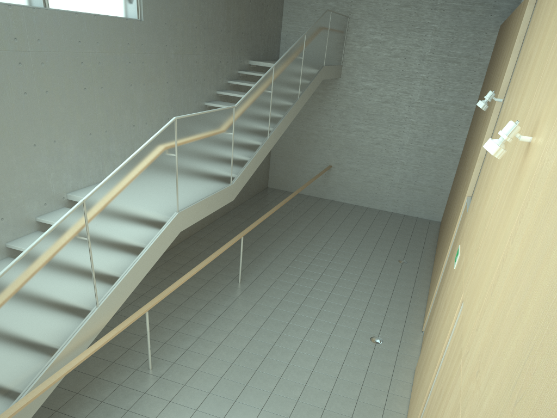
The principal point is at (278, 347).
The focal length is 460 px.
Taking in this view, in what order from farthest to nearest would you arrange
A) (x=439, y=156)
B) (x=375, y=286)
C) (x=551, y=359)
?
(x=439, y=156)
(x=375, y=286)
(x=551, y=359)

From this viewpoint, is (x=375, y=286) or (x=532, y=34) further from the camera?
(x=375, y=286)

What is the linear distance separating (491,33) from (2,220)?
10057 millimetres

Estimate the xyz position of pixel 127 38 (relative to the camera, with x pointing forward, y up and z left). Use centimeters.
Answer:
(606, 405, 199)

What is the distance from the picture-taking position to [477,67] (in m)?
9.90

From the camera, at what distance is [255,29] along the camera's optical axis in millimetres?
9489

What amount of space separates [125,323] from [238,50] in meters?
7.05

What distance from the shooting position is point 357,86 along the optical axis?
10.8 metres

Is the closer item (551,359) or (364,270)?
(551,359)

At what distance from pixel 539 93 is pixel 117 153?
5555mm

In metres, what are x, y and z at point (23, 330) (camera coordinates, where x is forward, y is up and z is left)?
(3.65, 0.13, 2.01)

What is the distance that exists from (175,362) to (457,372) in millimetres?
3831

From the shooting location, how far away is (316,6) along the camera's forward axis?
10.3m

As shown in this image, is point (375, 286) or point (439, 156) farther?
point (439, 156)

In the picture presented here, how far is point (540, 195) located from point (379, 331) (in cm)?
503

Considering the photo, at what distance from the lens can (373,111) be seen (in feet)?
36.0

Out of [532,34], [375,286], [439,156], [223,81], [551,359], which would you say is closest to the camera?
[551,359]

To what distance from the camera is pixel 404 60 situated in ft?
33.7

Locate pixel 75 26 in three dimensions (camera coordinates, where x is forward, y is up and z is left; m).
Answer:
(5.23, 3.62, 2.30)

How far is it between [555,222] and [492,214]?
166 centimetres

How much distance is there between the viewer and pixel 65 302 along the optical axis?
402 centimetres

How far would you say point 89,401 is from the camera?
500 centimetres

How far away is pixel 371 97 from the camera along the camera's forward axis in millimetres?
10836
